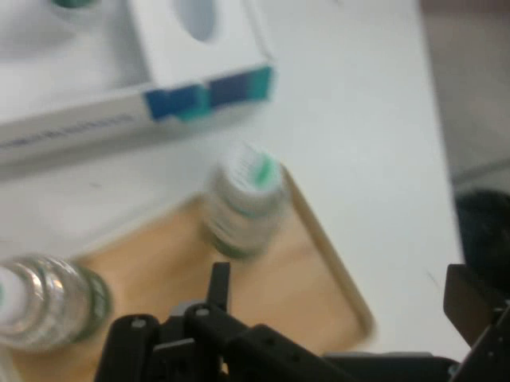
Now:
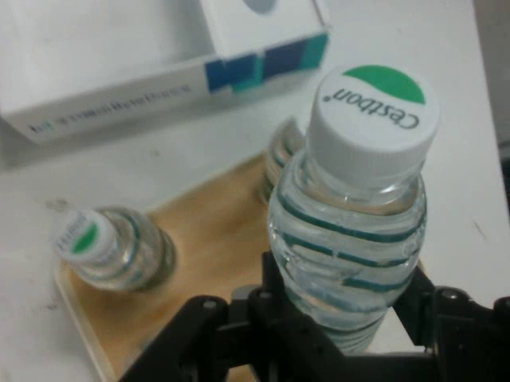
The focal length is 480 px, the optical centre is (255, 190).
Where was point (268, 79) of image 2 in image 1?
[216, 109]
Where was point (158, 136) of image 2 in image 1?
[98, 166]
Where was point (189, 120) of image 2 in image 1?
[132, 150]
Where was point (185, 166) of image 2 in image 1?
[126, 199]
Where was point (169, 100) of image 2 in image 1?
[109, 129]
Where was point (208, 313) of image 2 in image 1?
on the gripper
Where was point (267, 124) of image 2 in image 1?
[215, 155]
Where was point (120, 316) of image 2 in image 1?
[49, 362]
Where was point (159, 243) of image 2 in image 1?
[86, 292]
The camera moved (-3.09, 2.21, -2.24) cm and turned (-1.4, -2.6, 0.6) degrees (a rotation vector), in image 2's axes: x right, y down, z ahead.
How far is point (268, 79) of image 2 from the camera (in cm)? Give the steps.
Match in image 1: (216, 109)
Lens distortion: small
With the camera's turn undone = (216, 109) rotated by (1.4, 2.6, -0.6) degrees = (237, 97)
Disparity in x = 237 - 268 = -31 px
Pixels from centre = 237 - 255 = -18 px
Depth = (focal length × move right - pixels from centre × move ahead) / disparity = (480 × (-3.09) - (-18) × (-2.24)) / (-31) = (-1483.2 - 40.32) / (-31) = -1523.52 / (-31) = 49.1 cm
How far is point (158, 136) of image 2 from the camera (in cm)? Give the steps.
Match in image 1: (98, 166)
Lens distortion: small
With the camera's turn undone = (98, 166) rotated by (1.4, 2.6, -0.6) degrees = (121, 156)
Disparity in x = 121 - 158 = -37 px
Pixels from centre = 121 - 255 = -134 px
Depth = (focal length × move right - pixels from centre × move ahead) / disparity = (480 × (-3.09) - (-134) × (-2.24)) / (-37) = (-1483.2 - 300.16) / (-37) = -1783.36 / (-37) = 48.2 cm
